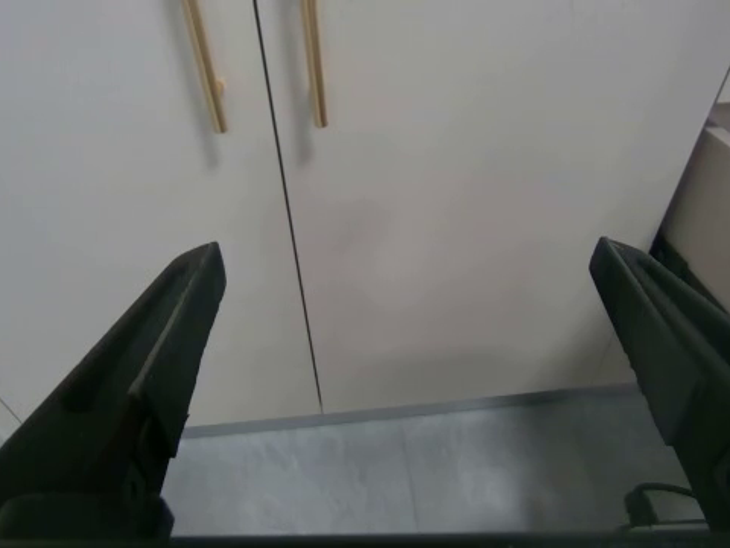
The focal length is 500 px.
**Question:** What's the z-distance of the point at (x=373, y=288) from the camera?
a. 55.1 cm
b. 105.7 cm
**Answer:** a

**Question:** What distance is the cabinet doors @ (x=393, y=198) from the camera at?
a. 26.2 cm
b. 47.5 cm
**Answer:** b

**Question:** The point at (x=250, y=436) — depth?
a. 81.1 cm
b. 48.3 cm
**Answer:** a

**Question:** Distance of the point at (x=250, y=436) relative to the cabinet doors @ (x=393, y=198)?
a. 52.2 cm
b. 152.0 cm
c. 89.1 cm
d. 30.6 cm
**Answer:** a

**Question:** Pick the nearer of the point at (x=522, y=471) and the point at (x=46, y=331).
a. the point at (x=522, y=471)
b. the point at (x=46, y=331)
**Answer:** b

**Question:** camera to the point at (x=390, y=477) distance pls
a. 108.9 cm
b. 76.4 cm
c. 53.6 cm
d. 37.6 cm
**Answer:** b

